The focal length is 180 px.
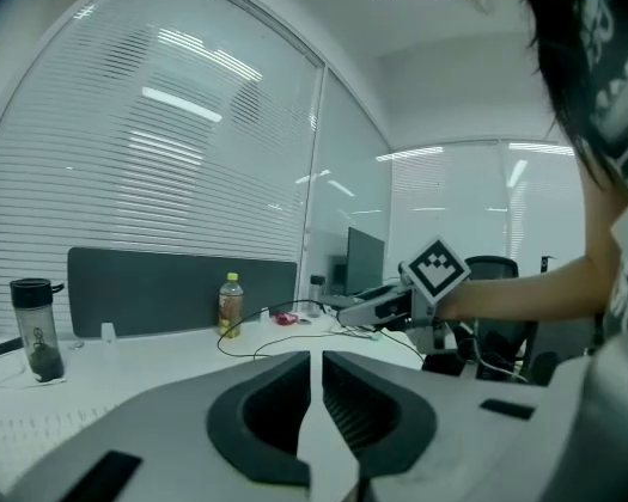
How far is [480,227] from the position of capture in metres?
1.321

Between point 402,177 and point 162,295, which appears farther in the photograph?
point 402,177

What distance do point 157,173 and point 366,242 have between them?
3.625ft

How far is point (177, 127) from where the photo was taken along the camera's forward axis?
44.6 centimetres

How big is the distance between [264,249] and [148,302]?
18.18 inches

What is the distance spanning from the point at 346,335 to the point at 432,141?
2154mm

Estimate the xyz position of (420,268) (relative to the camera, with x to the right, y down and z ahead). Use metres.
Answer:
(0.131, 0.021, 0.204)

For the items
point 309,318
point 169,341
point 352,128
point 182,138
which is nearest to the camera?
point 169,341

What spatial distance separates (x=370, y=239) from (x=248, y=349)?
100.0 cm

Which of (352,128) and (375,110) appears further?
(375,110)

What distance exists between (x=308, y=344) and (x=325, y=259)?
57.7cm

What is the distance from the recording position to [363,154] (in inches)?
54.68

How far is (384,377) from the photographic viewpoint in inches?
2.73

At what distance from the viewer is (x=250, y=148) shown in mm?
660

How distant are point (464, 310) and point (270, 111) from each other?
0.976 meters

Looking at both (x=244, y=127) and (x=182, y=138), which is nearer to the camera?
(x=182, y=138)

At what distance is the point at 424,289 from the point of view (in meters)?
0.196

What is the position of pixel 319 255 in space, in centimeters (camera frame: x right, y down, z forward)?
(3.4, 2.3, 101.4)

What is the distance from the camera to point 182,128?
1.501ft

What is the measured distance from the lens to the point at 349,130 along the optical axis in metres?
1.226

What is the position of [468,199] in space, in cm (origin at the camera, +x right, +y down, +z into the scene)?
(147.8, -51.4, 140.2)

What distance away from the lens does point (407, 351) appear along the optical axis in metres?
0.523

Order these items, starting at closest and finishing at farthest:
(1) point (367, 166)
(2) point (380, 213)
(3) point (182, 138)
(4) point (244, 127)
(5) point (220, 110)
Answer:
(3) point (182, 138) < (5) point (220, 110) < (4) point (244, 127) < (1) point (367, 166) < (2) point (380, 213)
